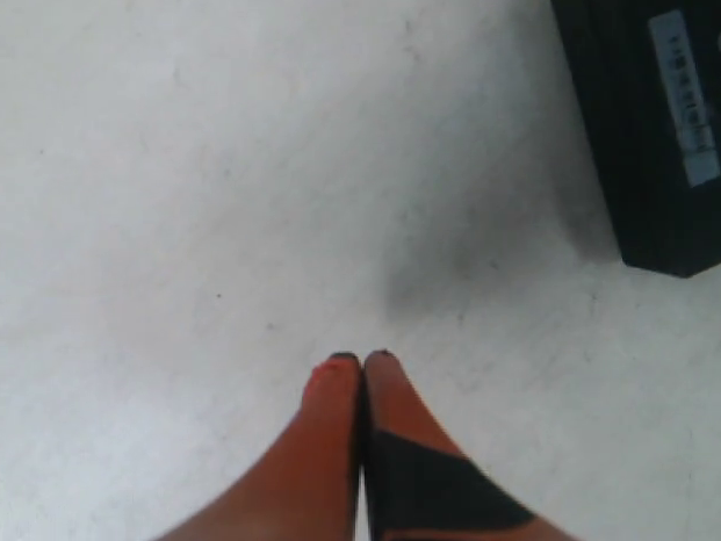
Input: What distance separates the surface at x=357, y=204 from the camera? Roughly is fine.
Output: about 15 cm
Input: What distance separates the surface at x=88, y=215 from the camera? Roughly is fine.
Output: about 14 cm
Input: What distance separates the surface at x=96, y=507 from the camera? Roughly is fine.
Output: about 15 cm
